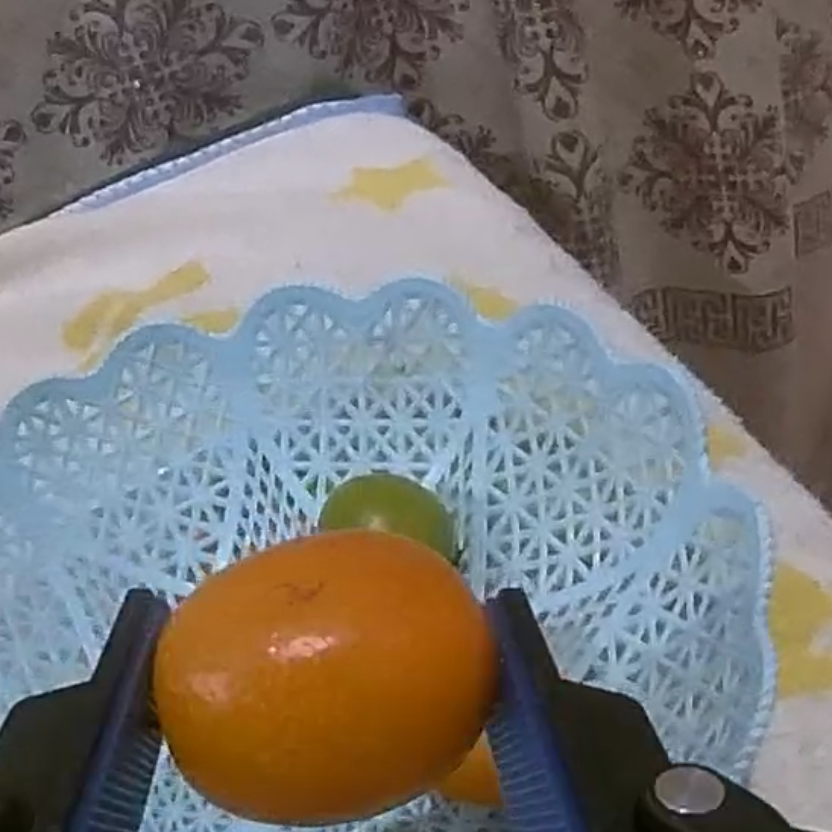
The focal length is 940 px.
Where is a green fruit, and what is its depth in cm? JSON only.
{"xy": [383, 501], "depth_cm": 22.4}
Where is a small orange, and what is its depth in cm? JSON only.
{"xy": [324, 679], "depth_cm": 9.8}
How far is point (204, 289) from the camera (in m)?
0.37
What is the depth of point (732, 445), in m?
0.24
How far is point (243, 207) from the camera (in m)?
0.41
